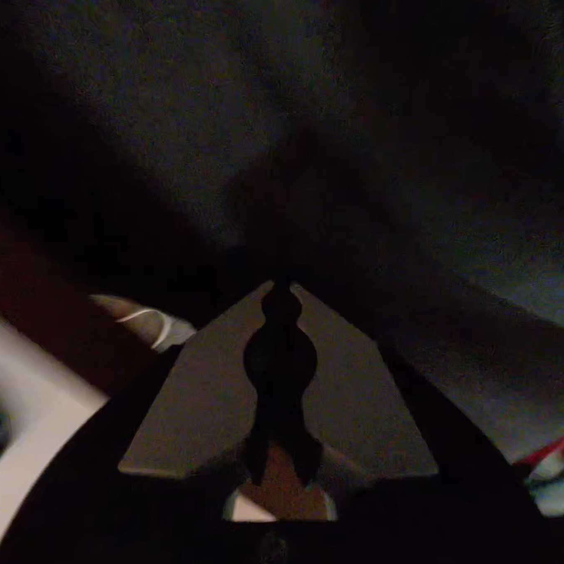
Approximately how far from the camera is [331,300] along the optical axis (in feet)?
0.46

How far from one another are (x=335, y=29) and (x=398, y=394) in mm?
90

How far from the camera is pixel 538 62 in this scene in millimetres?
73

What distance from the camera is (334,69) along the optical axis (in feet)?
0.31

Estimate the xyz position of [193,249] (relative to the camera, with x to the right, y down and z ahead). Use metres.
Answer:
(-0.034, -0.011, 0.128)

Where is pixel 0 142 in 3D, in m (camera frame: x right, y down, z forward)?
(-0.091, -0.044, 0.114)

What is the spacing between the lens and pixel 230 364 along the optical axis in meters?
0.09

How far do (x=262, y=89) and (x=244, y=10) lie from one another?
0.058ft

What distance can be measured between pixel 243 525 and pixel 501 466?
2.02 inches

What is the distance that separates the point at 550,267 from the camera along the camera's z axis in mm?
110

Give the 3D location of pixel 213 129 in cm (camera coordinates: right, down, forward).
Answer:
(-2.2, -4.7, 11.3)

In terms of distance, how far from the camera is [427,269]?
13.1cm

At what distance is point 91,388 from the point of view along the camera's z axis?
0.300 feet

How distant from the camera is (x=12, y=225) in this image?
0.10 m

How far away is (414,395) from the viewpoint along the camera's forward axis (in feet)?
0.26

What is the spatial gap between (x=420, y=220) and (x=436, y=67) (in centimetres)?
4.3

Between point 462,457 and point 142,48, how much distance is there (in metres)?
0.14
